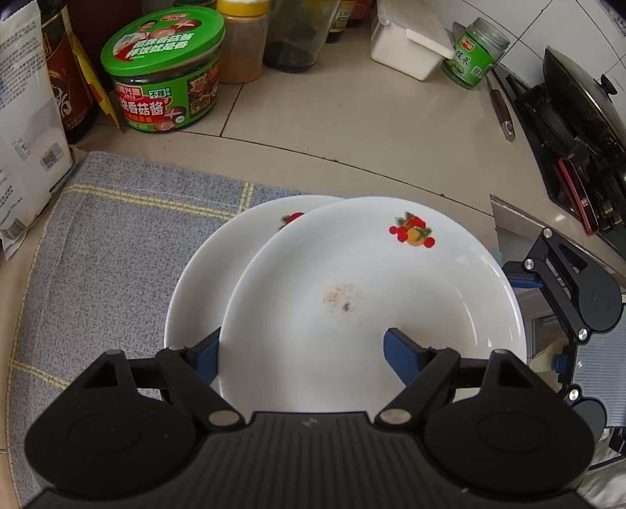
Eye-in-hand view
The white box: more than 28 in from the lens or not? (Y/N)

N

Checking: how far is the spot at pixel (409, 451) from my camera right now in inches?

Roughly 1.9 in from the viewpoint.

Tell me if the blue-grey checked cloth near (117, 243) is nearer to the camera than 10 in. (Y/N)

Y

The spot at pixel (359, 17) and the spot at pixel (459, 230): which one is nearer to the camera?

The spot at pixel (459, 230) is the nearer one.

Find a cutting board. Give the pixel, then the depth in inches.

I can't find the cutting board in this picture.

